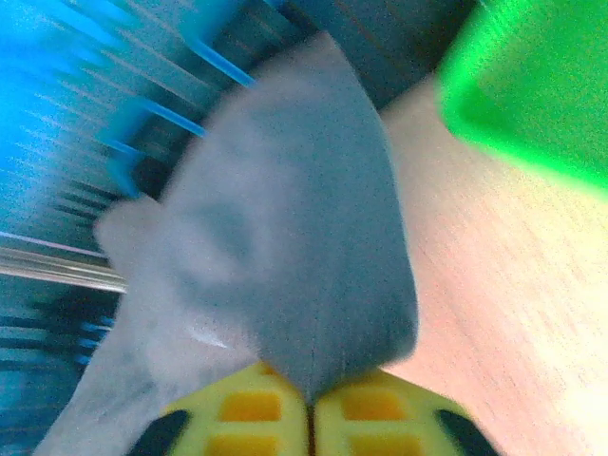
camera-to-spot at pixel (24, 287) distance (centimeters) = 79.5
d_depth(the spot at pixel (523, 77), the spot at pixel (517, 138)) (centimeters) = 6.7
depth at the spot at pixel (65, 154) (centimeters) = 56.5
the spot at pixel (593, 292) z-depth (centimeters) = 33.4
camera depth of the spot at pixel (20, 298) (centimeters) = 78.3
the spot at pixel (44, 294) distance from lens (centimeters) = 81.8
